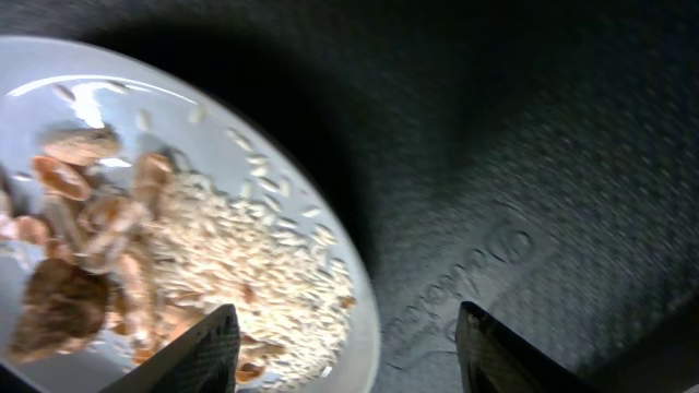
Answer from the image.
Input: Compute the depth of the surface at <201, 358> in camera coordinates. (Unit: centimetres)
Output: 7.3 centimetres
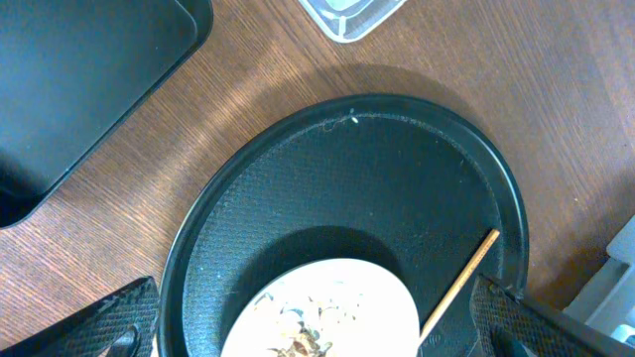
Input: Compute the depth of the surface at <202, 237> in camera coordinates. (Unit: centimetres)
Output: 25.2 centimetres
